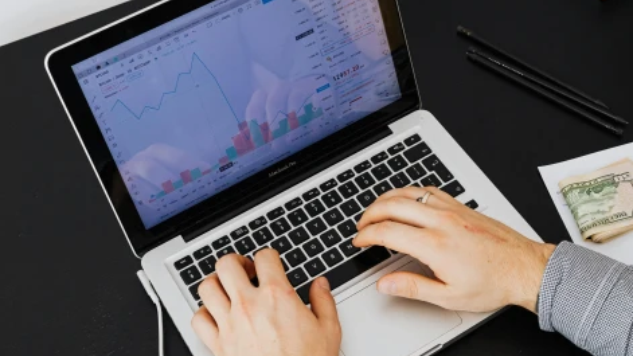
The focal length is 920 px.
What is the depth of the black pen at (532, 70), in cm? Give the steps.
Edge pixels: (456, 30), (602, 110)
Actual size across the view ~ 21.0 cm
Size in pixels = sqrt((602 - 456)**2 + (110 - 30)**2) = 166 px
Depth = focal length * actual size / size in pixels = 920 * 21.0 / 166 = 116.4 cm
